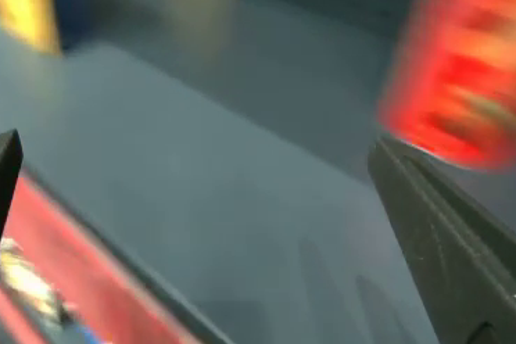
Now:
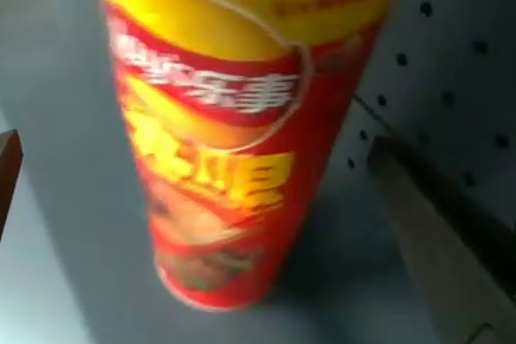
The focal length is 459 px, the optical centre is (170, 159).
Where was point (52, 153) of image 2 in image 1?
[239, 74]
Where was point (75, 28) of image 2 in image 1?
[174, 1]
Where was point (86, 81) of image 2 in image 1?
[219, 28]
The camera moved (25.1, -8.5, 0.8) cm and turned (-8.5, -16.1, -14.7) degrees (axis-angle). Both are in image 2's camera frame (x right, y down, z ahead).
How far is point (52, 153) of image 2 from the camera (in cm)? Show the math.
Match in image 1: (239, 74)
Lens distortion: small
Without the rotation = (239, 74) rotated by (8.5, 16.1, 14.7) degrees = (418, 31)
Shift in x = 418 - 52 = 366 px
Pixels from centre = 418 - 170 = 248 px
Depth = (focal length × move right - pixels from centre × move ahead) / shift = (459 × 25.1 - 248 × 0.8) / 366 = (11520.9 - 198.4) / 366 = 11322.5 / 366 = 30.9 cm
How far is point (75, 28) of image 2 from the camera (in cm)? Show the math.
Match in image 1: (174, 1)
Lens distortion: small
Without the rotation = (174, 1) rotated by (8.5, 16.1, 14.7) degrees = (366, -67)
Shift in x = 366 - 75 = 291 px
Pixels from centre = 366 - 170 = 196 px
Depth = (focal length × move right - pixels from centre × move ahead) / shift = (459 × 25.1 - 196 × 0.8) / 291 = (11520.9 - 156.8) / 291 = 11364.1 / 291 = 39.1 cm
